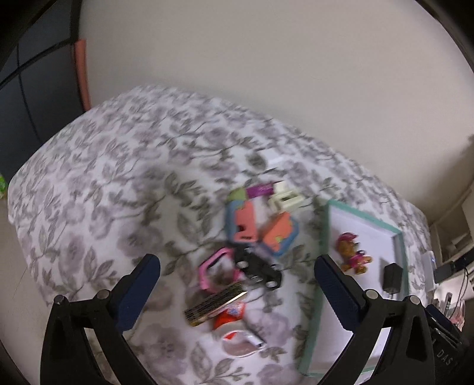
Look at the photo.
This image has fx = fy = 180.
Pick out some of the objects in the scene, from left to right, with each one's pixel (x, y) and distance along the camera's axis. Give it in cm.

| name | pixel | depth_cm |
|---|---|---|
| pink plastic ring | [205, 283] | 20.7 |
| orange blue toy block | [240, 225] | 25.7 |
| white tape roll | [245, 343] | 17.7 |
| purple block | [267, 189] | 31.5 |
| white eraser | [272, 159] | 34.4 |
| orange blue toy block | [277, 237] | 25.3 |
| white eraser | [281, 187] | 30.4 |
| white tray with green rim | [326, 338] | 18.3 |
| small teddy bear toy | [345, 245] | 24.4 |

